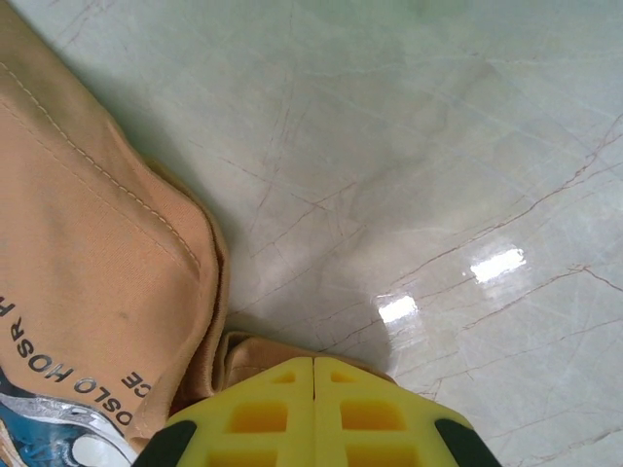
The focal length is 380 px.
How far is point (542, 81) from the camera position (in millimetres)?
94

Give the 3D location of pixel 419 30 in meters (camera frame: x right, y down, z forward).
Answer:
(0.027, -0.050, 0.093)

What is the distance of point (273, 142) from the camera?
106mm

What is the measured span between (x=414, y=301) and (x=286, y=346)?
44 millimetres

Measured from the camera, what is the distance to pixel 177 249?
0.121m

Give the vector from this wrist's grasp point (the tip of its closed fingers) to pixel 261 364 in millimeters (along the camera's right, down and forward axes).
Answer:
(-16, 6, 29)

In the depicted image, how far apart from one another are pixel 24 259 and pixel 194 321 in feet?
0.191

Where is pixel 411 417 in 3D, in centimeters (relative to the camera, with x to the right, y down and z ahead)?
(1.7, 3.1, 6.3)

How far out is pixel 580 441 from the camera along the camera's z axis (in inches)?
5.24

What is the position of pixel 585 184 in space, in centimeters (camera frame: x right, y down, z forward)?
(7.5, -1.4, 10.2)

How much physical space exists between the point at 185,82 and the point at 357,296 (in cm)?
8.0

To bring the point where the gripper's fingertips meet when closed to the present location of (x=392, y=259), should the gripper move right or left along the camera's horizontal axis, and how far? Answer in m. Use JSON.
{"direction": "right", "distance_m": 0.024}

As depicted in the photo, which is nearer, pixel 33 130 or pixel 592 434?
pixel 33 130

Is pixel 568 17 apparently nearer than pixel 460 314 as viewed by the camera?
Yes

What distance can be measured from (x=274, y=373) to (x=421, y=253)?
57 millimetres

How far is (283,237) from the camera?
11.5cm

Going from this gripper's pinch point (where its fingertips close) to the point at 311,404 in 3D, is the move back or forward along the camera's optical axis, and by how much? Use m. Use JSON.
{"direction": "back", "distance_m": 0.025}

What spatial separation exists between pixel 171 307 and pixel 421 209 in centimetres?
8.7

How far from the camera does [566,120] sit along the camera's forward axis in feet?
0.318

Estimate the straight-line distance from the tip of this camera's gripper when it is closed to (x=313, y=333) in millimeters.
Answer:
34

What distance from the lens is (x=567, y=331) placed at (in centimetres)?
11.8

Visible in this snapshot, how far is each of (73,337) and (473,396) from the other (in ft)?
0.463

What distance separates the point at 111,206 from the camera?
11.7 cm

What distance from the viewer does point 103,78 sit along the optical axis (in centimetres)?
10.3
